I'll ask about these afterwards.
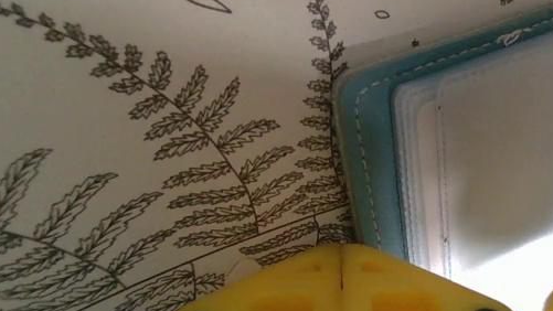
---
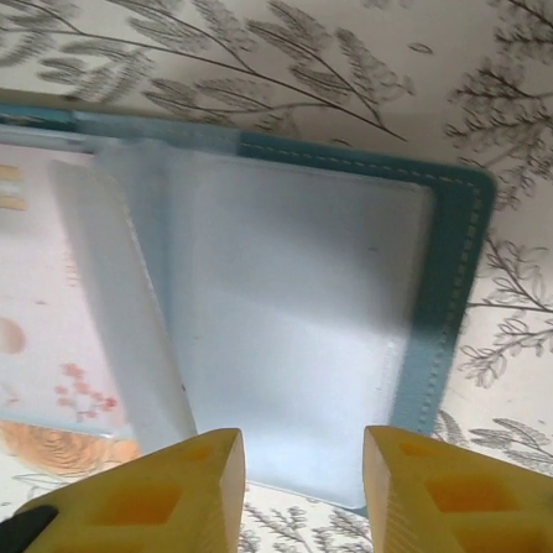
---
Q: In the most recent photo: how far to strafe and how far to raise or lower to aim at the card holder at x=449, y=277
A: 4 cm right, 2 cm up
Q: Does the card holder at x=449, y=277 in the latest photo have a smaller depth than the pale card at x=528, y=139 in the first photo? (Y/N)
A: N
